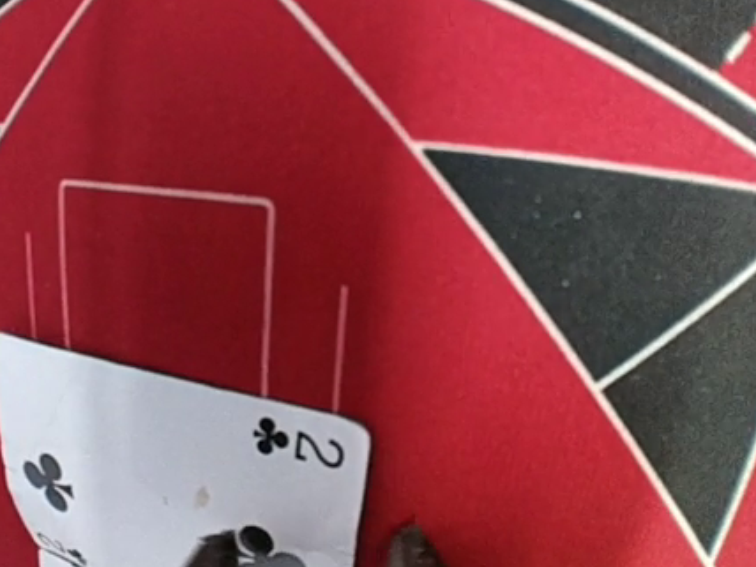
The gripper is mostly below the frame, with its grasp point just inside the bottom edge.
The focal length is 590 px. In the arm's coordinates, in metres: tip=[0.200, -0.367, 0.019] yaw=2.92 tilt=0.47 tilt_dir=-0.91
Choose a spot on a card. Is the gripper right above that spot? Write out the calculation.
Card: pixel (131, 463)
Where the gripper would land: (326, 548)
Error right in the image ≈ -0.042 m
Error up in the image ≈ 0.007 m
Image right, in the arm's axes = (cos(yaw), sin(yaw)) = (cos(2.92), sin(2.92)) = (-0.976, 0.220)
Image up, in the arm's axes = (-sin(yaw), cos(yaw)) = (-0.220, -0.976)
Move = error right · image right + error up · image up = -0.042 · (-0.976, 0.220) + 0.007 · (-0.220, -0.976) = (0.039, -0.016) m
New position = tip + move = (0.200, -0.367) + (0.039, -0.016) = (0.239, -0.383) m
Length of the move = √(0.039² + (-0.016)²) = 0.042 m
Lined up (within 0.02 m)? 0.042 ≥ 0.02, so no
